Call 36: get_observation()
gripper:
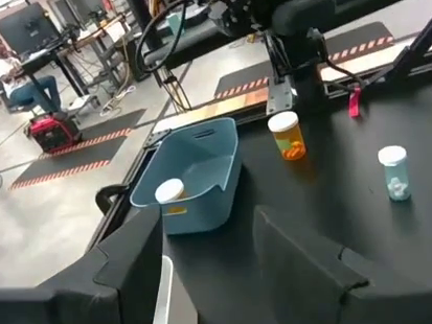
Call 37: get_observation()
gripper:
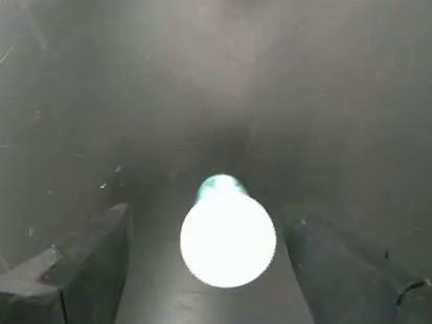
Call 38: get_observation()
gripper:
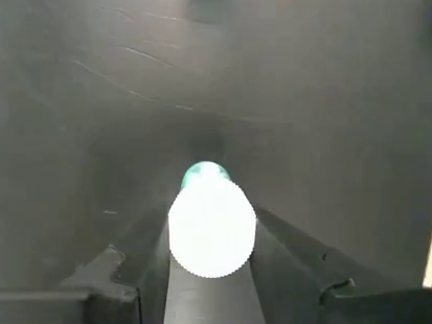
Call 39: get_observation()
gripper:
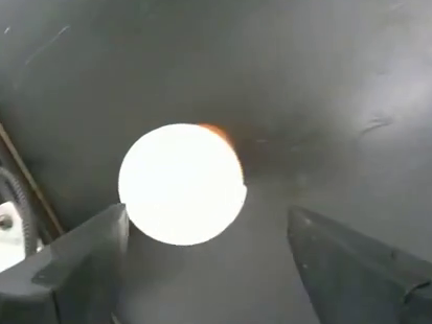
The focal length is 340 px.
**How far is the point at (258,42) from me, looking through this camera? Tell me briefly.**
0.17 metres.

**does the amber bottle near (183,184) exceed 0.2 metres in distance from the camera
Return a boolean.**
false

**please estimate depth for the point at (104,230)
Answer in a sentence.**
It's roughly 0.08 metres from the lens.

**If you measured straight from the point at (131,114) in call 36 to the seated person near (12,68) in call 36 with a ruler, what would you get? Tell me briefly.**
About 1.59 metres apart.

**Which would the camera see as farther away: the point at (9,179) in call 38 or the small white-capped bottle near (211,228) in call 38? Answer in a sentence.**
The point at (9,179) in call 38 lies farther out.

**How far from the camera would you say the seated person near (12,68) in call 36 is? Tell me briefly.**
Roughly 3.69 metres.

